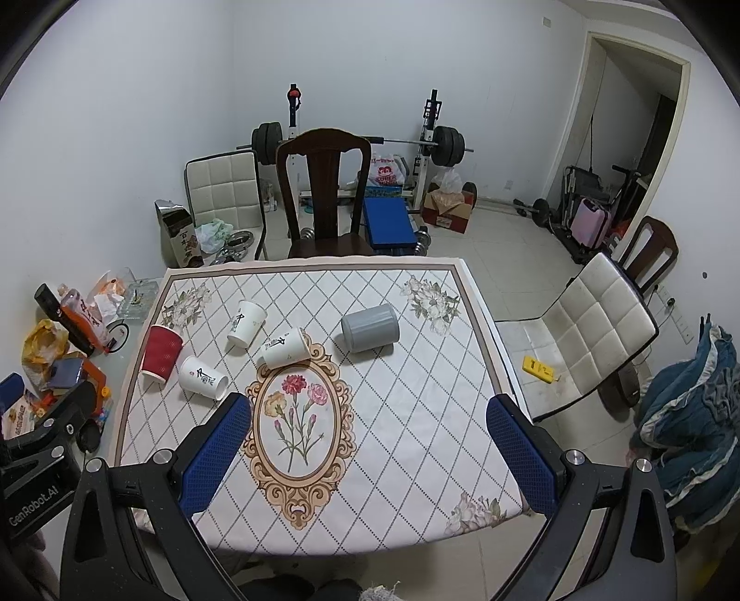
closer to viewer the spot at pixel <585, 411> vs the spot at pixel <556, 188>:
The spot at pixel <585, 411>
the spot at pixel <558, 416> to the spot at pixel <576, 160> straight line:
102 inches
dist the spot at pixel <232, 440> to the spot at pixel <267, 505>:
16 inches
